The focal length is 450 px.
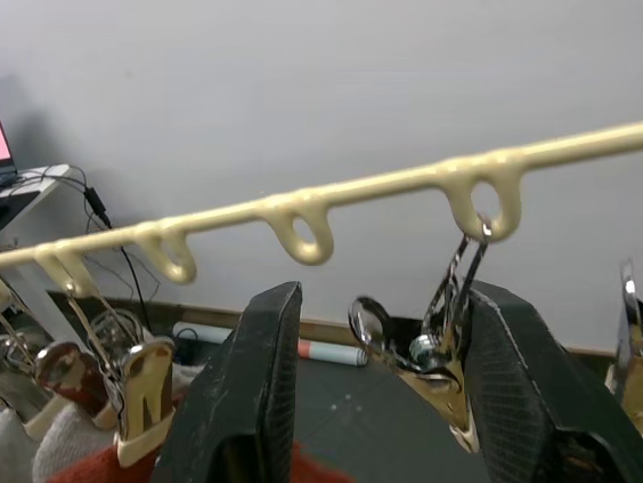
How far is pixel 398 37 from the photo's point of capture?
710 mm

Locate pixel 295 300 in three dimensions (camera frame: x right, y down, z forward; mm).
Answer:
(-5, 12, 93)

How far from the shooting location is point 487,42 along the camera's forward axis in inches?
26.52

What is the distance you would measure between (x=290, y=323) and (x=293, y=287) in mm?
13

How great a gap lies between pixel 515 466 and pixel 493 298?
30 mm

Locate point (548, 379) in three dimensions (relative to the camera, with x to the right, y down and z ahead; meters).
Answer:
(0.034, 0.020, 0.064)

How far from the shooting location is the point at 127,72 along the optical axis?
0.897 m

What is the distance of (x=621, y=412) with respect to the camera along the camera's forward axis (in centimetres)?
6.0

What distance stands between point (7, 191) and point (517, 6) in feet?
3.312

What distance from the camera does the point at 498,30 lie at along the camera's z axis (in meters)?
0.660

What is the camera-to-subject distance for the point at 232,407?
6.3 centimetres

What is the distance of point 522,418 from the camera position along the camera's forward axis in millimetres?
66

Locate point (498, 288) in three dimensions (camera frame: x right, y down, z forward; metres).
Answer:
(0.037, 0.010, 0.093)

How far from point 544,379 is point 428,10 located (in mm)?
731

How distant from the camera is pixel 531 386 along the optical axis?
0.208 feet

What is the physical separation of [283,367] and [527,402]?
38 mm

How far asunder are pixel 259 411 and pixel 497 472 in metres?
0.046

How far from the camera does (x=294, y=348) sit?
8.5 centimetres
